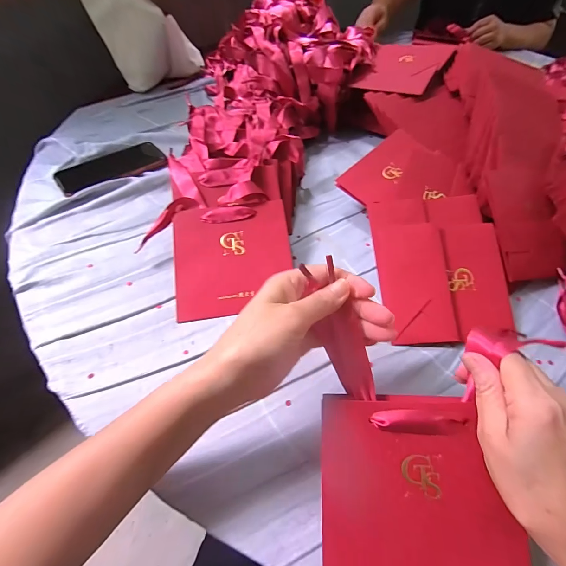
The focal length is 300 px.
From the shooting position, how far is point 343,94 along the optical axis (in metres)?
0.55

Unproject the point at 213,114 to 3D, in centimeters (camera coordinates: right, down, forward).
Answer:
(-10.5, -26.1, 46.9)

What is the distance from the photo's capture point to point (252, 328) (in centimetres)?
19.5

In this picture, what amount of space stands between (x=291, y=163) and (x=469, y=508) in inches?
16.78

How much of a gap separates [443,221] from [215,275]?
0.28 meters

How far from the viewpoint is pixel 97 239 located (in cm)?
43.1

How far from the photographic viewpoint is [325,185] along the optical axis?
493 millimetres

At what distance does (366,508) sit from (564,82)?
3.385 ft

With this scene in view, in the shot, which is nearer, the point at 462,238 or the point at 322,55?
the point at 462,238

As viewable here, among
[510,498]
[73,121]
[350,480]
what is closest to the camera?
[510,498]

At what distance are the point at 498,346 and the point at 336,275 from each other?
0.421ft

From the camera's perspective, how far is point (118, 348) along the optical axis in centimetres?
33.7

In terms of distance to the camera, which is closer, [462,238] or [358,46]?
[462,238]

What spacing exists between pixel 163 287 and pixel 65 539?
0.787ft

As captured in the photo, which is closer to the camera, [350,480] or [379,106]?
[350,480]

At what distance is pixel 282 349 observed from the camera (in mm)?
195

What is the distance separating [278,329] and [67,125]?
668 millimetres

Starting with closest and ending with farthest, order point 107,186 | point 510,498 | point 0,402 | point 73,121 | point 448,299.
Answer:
point 510,498, point 448,299, point 107,186, point 73,121, point 0,402

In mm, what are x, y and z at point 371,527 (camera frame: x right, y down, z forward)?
(64, 173, 219)

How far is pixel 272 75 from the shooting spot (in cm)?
53.9

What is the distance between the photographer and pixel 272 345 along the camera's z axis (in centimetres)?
19.2

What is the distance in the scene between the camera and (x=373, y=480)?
0.22 metres

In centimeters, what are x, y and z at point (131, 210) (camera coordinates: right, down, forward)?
(-22.3, -10.9, 46.6)
